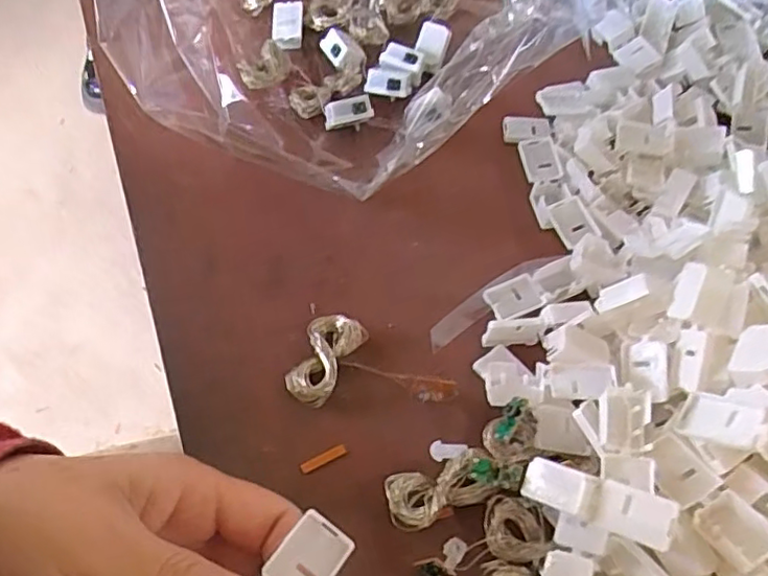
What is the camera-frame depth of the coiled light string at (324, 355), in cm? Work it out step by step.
Edge pixels: (348, 317), (295, 399)
True size across the view ≈ 4.8 cm
Size in pixels = √((348 − 295)² + (399 − 317)²) = 98 px
Focal length ≈ 650 px
Depth = focal length × true size / size in pixels = 650 × 4.8 / 98 = 31.8 cm
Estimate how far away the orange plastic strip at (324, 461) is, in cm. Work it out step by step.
Edge pixels: (300, 472), (346, 448)
True size across the view ≈ 2.4 cm
Size in pixels = √((346 − 300)² + (472 − 448)²) = 52 px
Depth = focal length × true size / size in pixels = 650 × 2.4 / 52 = 30.0 cm
